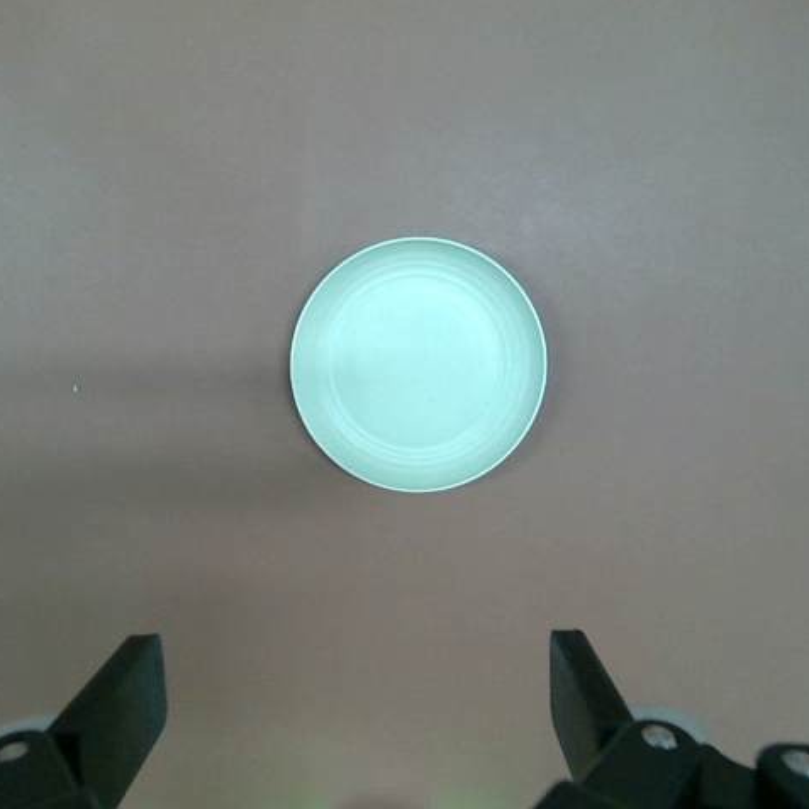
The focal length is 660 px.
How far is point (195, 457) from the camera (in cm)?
61.1
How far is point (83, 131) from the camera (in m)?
0.560
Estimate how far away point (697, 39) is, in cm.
54.2
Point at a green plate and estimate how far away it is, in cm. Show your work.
Position in the image: (419, 365)
Endpoints: (289, 365), (546, 365)
Apparent size = 546 - 289 = 257 px
True size ≈ 22.6 cm
Distance from the camera = focal length × true size / apparent size = 660 × 22.6 / 257 = 58.0 cm
